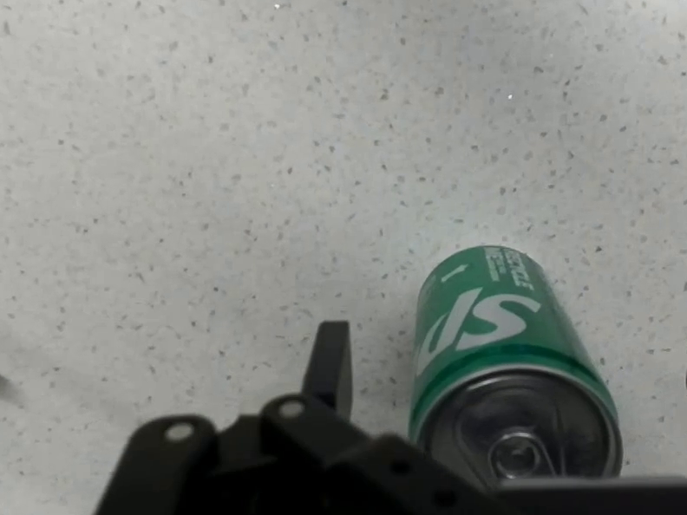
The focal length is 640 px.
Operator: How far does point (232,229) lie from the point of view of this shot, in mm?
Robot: 261 millimetres.
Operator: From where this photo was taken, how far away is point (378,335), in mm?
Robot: 265 millimetres.
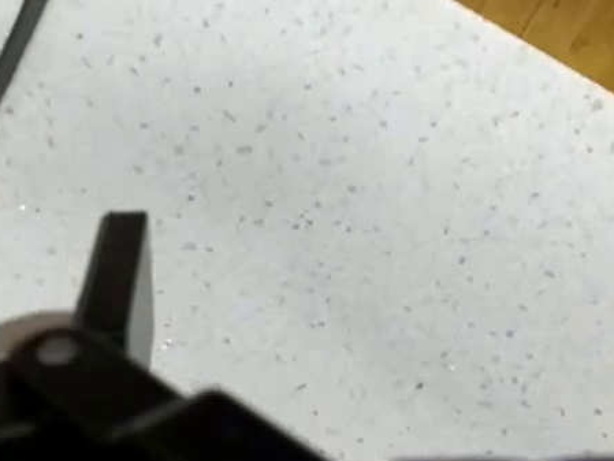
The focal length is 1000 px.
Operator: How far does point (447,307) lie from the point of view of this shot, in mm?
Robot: 353 millimetres.
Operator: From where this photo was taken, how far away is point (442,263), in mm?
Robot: 348 millimetres.
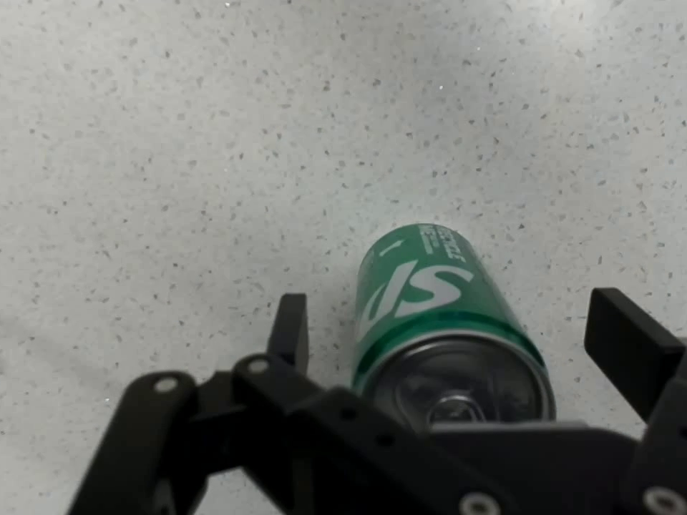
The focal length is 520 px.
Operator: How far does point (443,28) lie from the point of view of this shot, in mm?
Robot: 206 millimetres.
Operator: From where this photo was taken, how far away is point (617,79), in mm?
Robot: 209 millimetres.
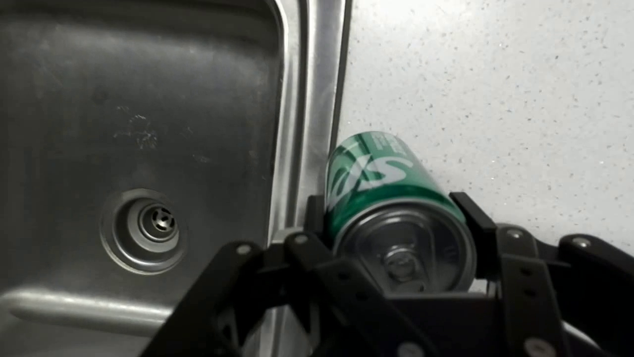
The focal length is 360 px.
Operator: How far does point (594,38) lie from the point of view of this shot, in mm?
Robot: 296 millimetres.
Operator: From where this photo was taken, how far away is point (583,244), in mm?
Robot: 117 millimetres.
